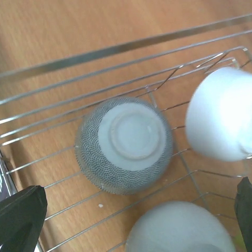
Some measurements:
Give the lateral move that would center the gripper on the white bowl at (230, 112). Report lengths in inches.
About 3.3 inches right, I think.

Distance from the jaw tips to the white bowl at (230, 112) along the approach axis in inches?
About 4.4 inches along the axis.

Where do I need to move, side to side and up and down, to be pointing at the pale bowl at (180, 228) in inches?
Slide 1.5 inches right and 3.8 inches down.

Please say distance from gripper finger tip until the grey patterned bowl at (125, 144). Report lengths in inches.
My estimate: 4.1 inches.

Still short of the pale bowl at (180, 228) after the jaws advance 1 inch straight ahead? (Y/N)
Y

